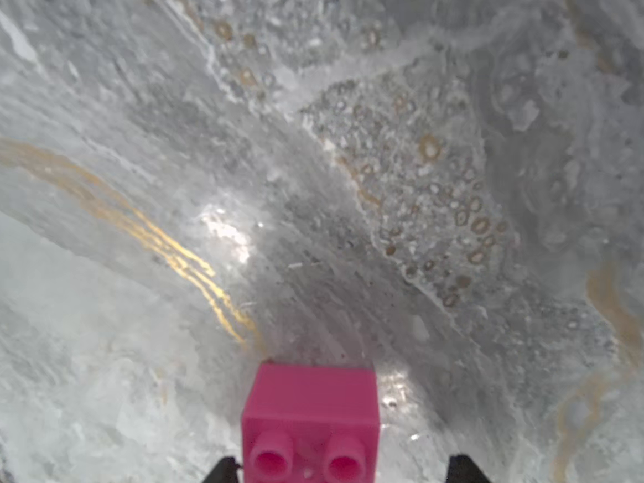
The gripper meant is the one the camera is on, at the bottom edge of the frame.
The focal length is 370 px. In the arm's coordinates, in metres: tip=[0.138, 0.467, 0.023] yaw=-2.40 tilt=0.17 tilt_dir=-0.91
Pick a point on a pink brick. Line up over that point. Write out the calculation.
Pink brick: pixel (310, 416)
Going straight down, the gripper lands at: (349, 479)
Offset right in the picture ≈ -0.009 m
Offset up in the picture ≈ 0.023 m
Picture right, in the arm's axes = (cos(yaw), sin(yaw)) = (cos(-2.40), sin(-2.40)) = (-0.737, -0.675)
Picture up, in the arm's axes = (-sin(yaw), cos(yaw)) = (0.675, -0.737)
Move = offset right × picture right + offset up × picture up = -0.009 × (-0.737, -0.675) + 0.023 × (0.675, -0.737) = (0.022, -0.011) m
Goal = tip + move = (0.138, 0.467) + (0.022, -0.011) = (0.160, 0.456) m
Distance to move = √(0.022² + (-0.011)²) = 0.025 m
Lined up already (within 0.02 m)? 0.025 ≥ 0.02, so no
